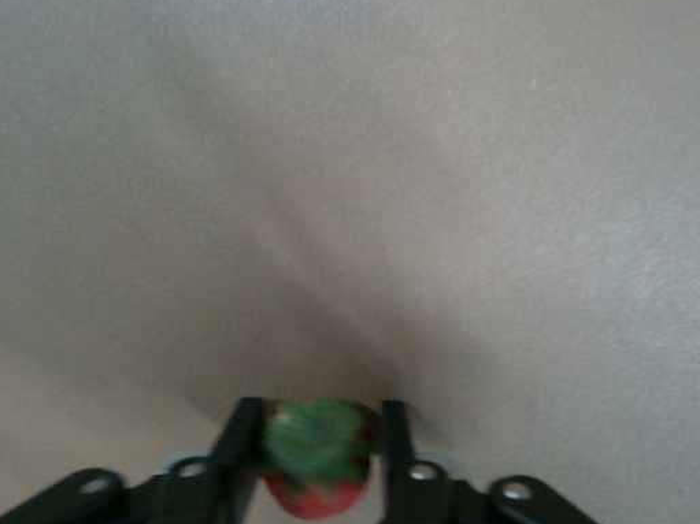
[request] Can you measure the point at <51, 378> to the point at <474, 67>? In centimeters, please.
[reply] Best guess: 15.4 centimeters.
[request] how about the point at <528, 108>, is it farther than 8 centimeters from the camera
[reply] yes
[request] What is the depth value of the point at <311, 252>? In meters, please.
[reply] Estimated at 0.147 meters.
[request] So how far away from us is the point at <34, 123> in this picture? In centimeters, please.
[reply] About 15.0 centimeters from the camera.
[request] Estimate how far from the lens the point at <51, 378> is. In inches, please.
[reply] The point at <51, 378> sits about 6.5 inches away.
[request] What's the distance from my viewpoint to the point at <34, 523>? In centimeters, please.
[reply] Maybe 9.9 centimeters.
